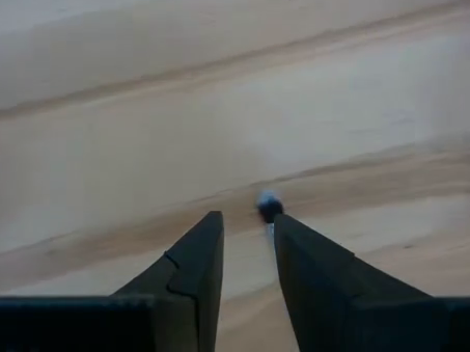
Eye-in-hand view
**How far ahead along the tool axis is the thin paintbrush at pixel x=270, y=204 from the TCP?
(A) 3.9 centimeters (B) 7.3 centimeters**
A

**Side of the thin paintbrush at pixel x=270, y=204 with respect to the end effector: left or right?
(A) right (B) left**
A

